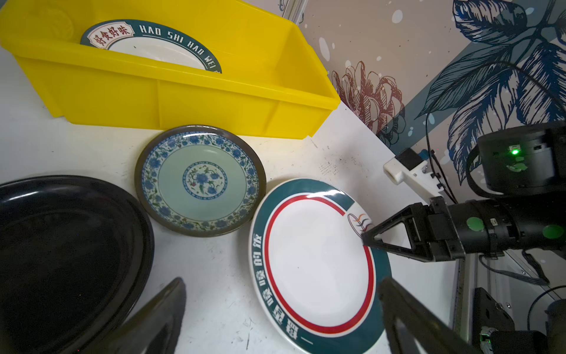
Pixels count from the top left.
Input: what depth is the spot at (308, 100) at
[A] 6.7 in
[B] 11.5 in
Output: [B]
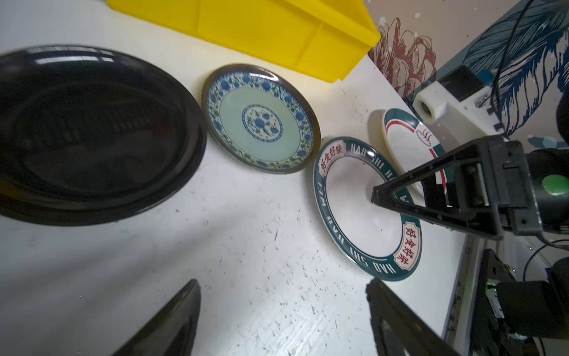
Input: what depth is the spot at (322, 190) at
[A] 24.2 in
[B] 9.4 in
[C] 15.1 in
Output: [B]
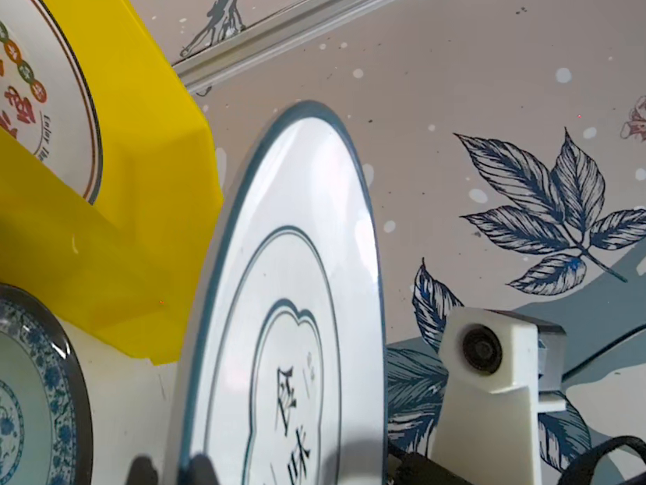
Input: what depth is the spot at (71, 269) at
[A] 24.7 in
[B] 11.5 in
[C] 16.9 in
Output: [B]
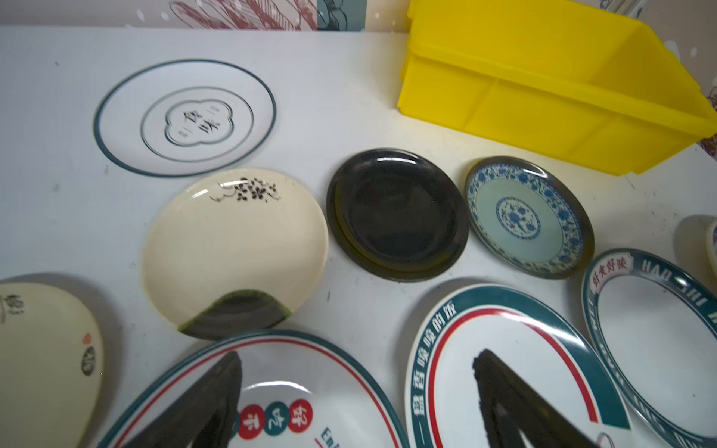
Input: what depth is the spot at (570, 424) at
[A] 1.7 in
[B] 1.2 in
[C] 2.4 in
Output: [C]
